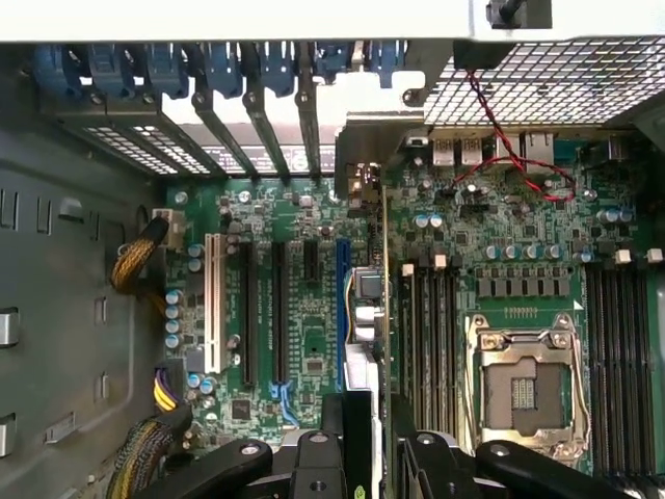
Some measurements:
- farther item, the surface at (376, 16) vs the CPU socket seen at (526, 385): CPU socket seen at (526, 385)
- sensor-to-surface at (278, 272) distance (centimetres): 26
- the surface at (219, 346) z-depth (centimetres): 25
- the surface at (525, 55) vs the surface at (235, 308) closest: surface at (525, 55)
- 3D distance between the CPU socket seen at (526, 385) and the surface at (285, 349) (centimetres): 16
